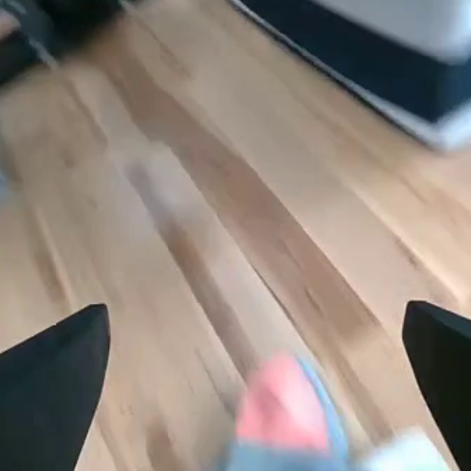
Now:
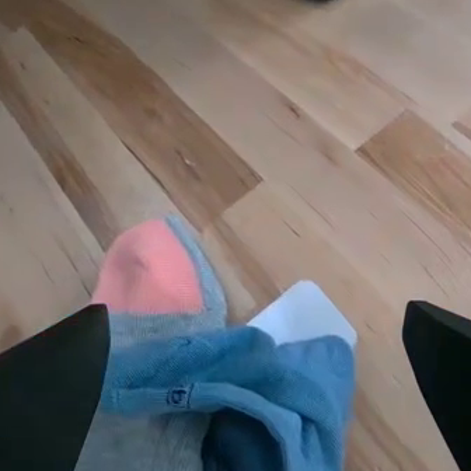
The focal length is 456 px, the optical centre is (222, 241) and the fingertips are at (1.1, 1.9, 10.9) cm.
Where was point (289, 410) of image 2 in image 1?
out of view
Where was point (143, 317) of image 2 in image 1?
[279, 451]
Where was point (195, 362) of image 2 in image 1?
out of view
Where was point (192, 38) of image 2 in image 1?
[316, 172]
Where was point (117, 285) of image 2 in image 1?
[258, 418]
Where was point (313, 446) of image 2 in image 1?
out of view
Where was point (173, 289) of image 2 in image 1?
[303, 425]
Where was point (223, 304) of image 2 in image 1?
[344, 442]
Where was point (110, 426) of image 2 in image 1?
out of view
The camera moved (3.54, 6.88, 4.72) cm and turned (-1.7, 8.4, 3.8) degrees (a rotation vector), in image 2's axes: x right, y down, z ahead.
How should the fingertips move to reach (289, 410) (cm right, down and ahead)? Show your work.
In image 1: out of view, so can't triangulate
Depth by eye: about 15.3 cm
Right of the camera = (x - centre x) * depth / focal length = (289 - 222) * 15.3 / 456 = 2.2 cm
Down from the camera = (y - centre y) * depth / focal length = (410 - 241) * 15.3 / 456 = 5.7 cm
Offset = (right, down, depth) - fingertips = (2.2, 5.7, 15.3) - (1.1, 1.9, 10.9) = (1.1, 3.8, 4.4) cm
Is that point where the fingertips would close? no
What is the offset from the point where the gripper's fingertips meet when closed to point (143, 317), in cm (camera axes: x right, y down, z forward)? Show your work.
In image 1: (279, 451)
Lens distortion: small
Without the rotation = (279, 451) rotated by (1.7, -8.4, -3.8) degrees = (225, 431)
Disparity in y = 431 - 317 = 114 px
Pixels from centre = 431 - 241 = 190 px
Depth = (focal length * move down - pixels from centre * move ahead) / disparity = (456 * 6.88 - 190 * 4.72) / 114 = (3137.28 - 896.8) / 114 = 2240.48 / 114 = 19.7 cm
Right of the camera = (x - centre x) * depth / focal length = (143 - 222) * 19.7 / 456 = -3.4 cm
Down from the camera = (y - centre y) * depth / focal length = (317 - 241) * 19.7 / 456 = 3.3 cm
Offset = (right, down, depth) - fingertips = (-3.4, 3.3, 19.7) - (1.1, 1.9, 10.9) = (-4.5, 1.4, 8.8) cm
Is that point where the fingertips would close? no
